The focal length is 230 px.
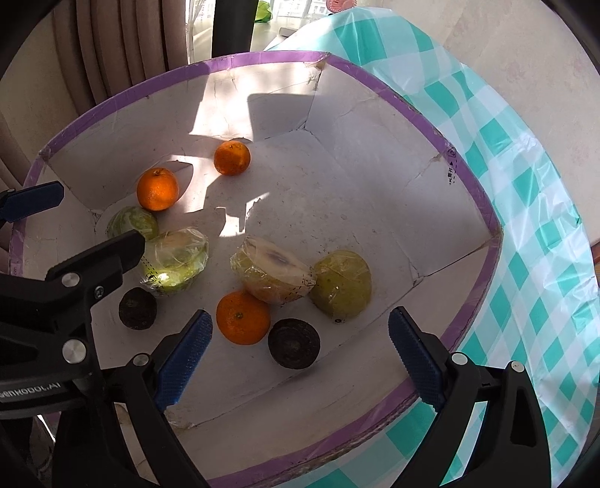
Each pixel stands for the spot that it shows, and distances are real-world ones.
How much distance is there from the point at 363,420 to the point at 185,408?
15.5cm

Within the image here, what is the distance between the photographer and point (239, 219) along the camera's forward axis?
216mm

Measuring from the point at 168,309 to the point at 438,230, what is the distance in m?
0.255

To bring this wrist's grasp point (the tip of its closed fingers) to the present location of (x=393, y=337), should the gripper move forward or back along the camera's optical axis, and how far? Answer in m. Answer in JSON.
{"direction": "back", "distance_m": 0.029}

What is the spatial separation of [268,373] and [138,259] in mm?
135

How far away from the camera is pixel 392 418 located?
68 mm

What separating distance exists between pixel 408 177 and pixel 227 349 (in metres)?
0.225

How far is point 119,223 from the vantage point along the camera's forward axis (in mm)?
156

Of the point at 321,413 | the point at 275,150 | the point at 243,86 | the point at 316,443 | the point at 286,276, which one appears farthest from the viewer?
the point at 275,150

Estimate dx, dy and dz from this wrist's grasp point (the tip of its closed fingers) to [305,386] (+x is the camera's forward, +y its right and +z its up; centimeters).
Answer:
(1.4, 0.2, -6.0)

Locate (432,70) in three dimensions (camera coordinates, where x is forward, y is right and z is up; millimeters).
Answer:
(217, 188, 258)

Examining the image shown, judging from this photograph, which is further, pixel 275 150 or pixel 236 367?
pixel 275 150

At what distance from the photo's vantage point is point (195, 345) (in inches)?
3.48

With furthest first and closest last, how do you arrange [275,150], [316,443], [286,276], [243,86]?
[275,150], [243,86], [286,276], [316,443]

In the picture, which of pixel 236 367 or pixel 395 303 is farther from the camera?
pixel 395 303

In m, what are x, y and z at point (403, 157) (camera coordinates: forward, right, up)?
(0.193, 0.097, 0.088)

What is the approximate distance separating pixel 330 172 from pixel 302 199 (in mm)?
54

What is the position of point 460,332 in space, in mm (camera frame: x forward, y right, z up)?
(88, 78, -40)

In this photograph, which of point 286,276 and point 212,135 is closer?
point 286,276

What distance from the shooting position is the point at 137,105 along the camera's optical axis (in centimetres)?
13.0

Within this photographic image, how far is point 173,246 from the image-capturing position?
153 mm

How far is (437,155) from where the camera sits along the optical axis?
0.536 ft

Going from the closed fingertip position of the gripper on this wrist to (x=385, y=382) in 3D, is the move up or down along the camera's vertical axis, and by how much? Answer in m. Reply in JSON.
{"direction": "down", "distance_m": 0.029}

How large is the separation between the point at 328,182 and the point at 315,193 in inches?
0.92

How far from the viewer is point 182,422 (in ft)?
0.445

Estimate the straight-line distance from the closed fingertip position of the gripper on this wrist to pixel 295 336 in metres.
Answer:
0.043

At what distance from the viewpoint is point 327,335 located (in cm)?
19.1
